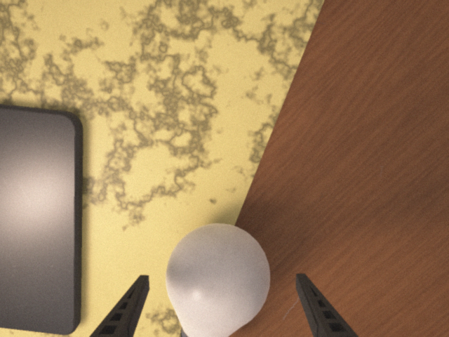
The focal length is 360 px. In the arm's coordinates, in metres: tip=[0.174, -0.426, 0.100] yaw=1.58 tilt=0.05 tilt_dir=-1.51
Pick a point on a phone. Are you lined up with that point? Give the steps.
Phone: pixel (41, 219)
Spot straight below the gripper: (225, 244)
Offset right in the image ≈ -0.107 m
Offset up in the image ≈ 0.018 m
Image right, in the arm's axes = (cos(yaw), sin(yaw)) = (cos(1.58), sin(1.58)) = (-0.009, 1.000)
Image up, in the arm's axes = (-sin(yaw), cos(yaw)) = (-1.000, -0.009)
Move = offset right · image right + offset up · image up = -0.107 · (-0.009, 1.000) + 0.018 · (-1.000, -0.009) = (-0.017, -0.107) m
Goal = tip + move = (0.174, -0.426) + (-0.017, -0.107) = (0.157, -0.533) m
Distance to move = √((-0.017)² + (-0.107)²) = 0.108 m
Lined up (within 0.02 m)? 0.108 ≥ 0.02, so no
